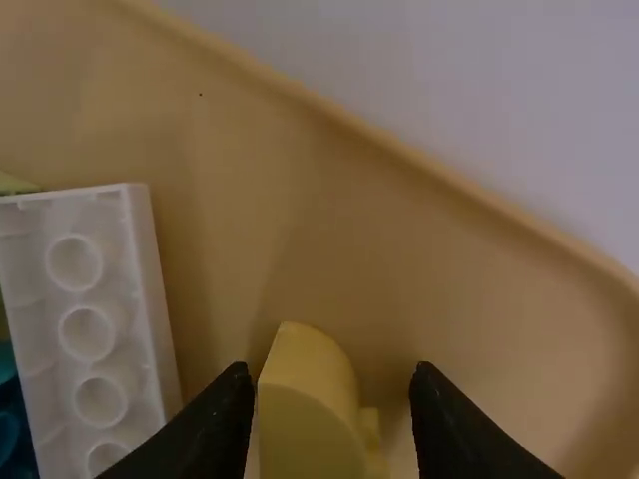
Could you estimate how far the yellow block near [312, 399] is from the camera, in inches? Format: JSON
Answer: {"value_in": 2.8}
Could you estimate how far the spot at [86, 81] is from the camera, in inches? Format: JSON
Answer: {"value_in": 3.5}
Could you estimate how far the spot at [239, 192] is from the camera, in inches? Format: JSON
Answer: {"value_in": 3.6}
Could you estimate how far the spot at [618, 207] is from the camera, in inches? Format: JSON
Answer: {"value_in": 3.5}
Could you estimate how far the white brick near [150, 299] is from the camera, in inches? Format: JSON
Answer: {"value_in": 3.3}
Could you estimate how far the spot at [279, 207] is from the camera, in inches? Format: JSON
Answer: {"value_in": 3.6}
